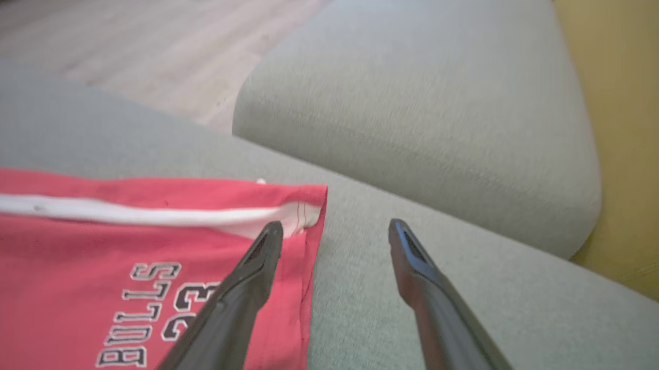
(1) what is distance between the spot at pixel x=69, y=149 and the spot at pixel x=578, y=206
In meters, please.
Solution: 0.563 m or so.
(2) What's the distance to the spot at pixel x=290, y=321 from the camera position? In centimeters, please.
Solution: 15.6 cm from the camera.
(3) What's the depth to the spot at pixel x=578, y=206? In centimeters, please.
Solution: Around 31.3 cm.
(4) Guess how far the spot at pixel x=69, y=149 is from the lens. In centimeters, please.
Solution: Approximately 24.5 cm.
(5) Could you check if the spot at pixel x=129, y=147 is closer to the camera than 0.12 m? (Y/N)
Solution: N
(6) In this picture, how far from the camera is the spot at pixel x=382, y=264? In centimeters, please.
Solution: It's roughly 19.7 cm from the lens.
